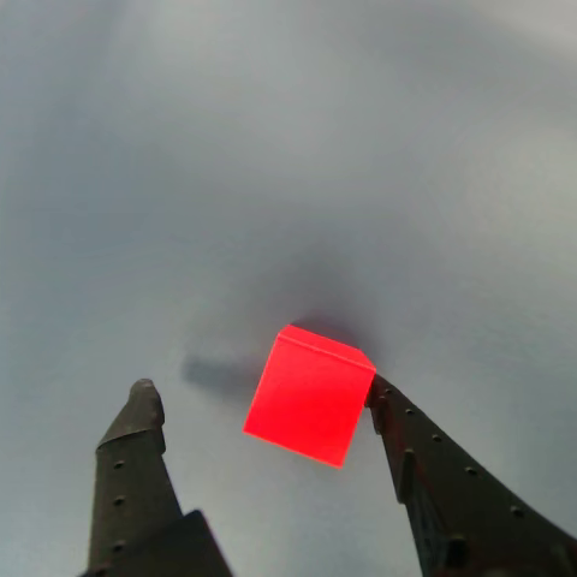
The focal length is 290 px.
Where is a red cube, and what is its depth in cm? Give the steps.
Location: (309, 397)
Endpoints: (261, 376), (361, 413)
Size in the image = √((361 − 261)² + (413 − 376)²) = 107 px
True size ≈ 3.9 cm
Depth = focal length × true size / size in the image = 290 × 3.9 / 107 = 10.6 cm
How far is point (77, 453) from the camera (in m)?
0.13
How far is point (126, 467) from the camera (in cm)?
7.8
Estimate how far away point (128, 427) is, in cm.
9.1
